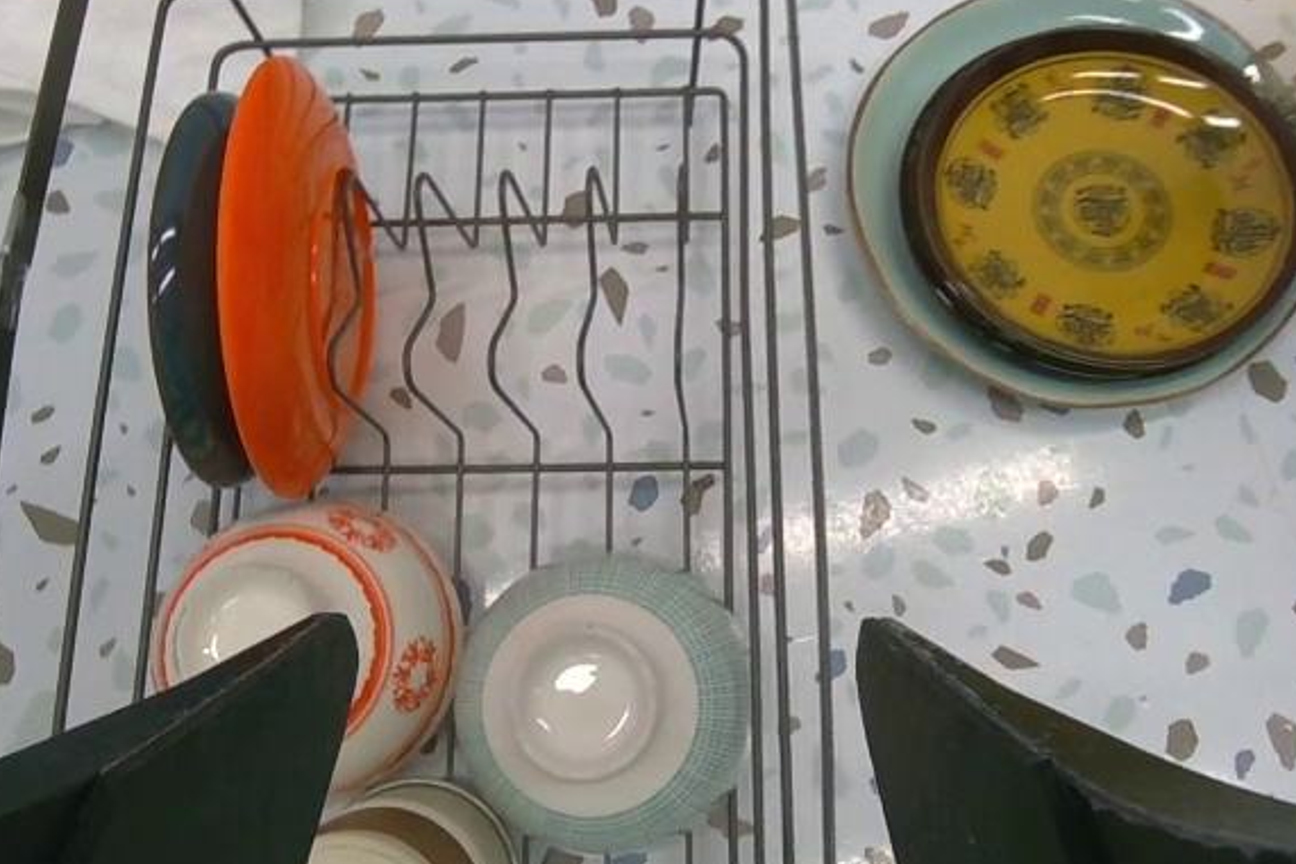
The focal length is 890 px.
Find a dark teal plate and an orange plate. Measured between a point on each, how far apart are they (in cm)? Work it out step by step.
Dark teal plate: at (187, 196), depth ≈ 25.9 cm
Orange plate: at (287, 282), depth ≈ 26.4 cm
Offset across the image ≈ 3.8 cm
Depth offset = 26.4 - 25.9 = 0.5 cm
Straight-line distance = √(offset across the image² + depth offset²) = √(3.8² + 0.5²) = 3.8 cm
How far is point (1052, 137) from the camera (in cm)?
36.9
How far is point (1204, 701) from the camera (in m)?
0.345
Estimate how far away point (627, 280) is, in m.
0.393
